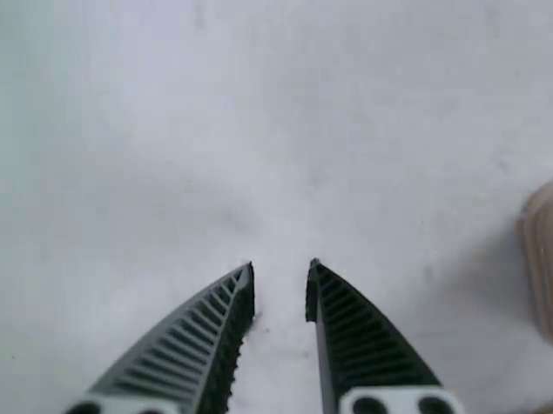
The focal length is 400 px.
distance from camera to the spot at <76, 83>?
roughly 148 millimeters
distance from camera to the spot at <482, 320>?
roughly 160 millimeters
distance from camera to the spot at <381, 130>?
roughly 148 millimeters
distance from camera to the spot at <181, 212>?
roughly 155 millimeters
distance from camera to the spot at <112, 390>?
roughly 83 millimeters
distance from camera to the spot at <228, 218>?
roughly 155 millimeters
